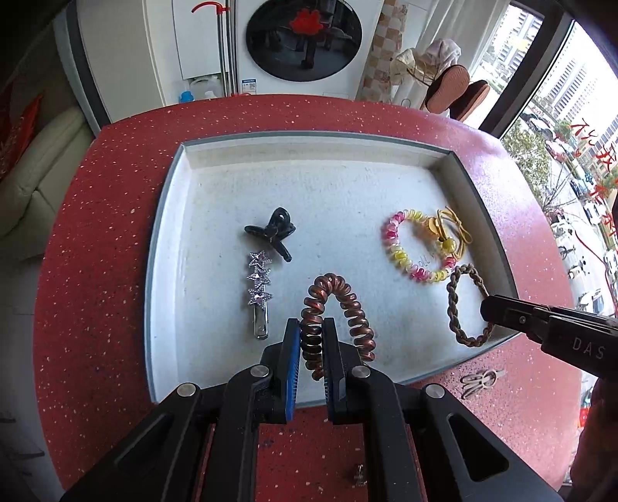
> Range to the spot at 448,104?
approx. 605 mm
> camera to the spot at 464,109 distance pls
approx. 612 mm
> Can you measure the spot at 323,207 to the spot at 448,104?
approx. 820 mm
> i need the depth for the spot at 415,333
approx. 164 mm
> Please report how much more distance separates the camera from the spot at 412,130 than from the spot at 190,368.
approx. 139 mm
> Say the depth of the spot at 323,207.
approx. 196 mm
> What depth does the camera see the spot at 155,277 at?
approx. 132 mm
